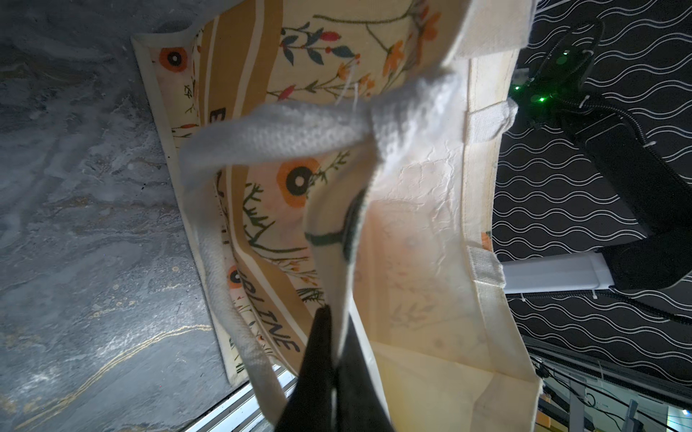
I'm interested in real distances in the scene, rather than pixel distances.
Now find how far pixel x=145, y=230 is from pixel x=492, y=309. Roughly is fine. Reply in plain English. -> That's roughly 33cm.
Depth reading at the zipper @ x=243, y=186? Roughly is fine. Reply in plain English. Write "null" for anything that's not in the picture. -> null
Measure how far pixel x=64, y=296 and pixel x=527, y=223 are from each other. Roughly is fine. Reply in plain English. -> My estimate is 92cm.
